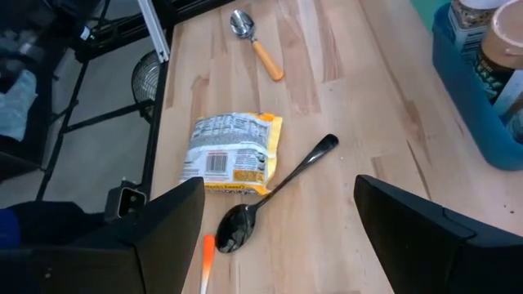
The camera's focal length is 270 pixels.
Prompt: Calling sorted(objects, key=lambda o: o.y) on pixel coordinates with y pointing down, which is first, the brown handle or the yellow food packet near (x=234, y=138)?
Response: the brown handle

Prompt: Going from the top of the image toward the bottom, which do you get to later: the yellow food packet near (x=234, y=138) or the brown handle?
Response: the yellow food packet

